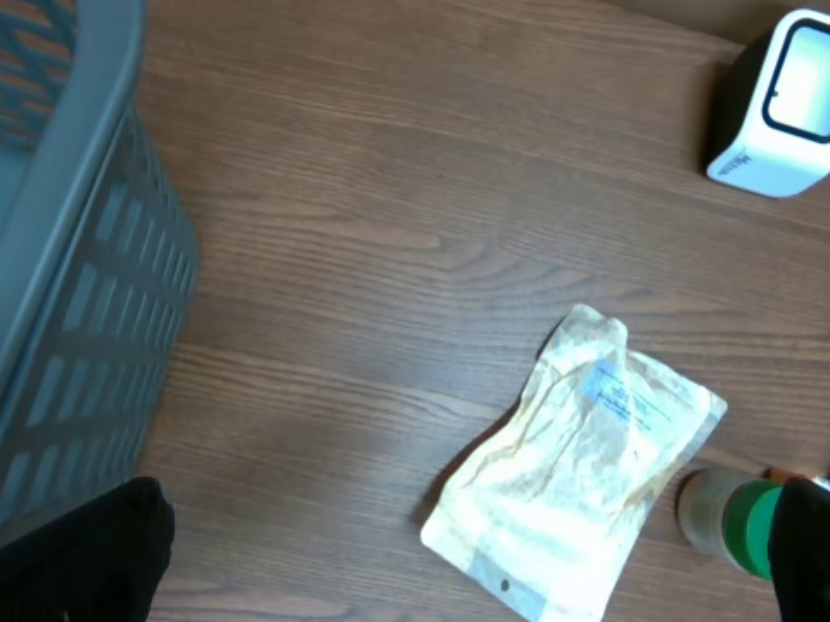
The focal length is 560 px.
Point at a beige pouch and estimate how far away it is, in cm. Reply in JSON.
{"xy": [549, 498], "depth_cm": 41.3}
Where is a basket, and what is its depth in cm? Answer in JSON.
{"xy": [45, 241], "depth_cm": 15.7}
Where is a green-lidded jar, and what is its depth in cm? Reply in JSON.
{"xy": [713, 515], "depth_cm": 40.0}
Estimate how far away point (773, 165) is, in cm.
45.8
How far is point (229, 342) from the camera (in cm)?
42.1
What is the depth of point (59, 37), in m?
0.244
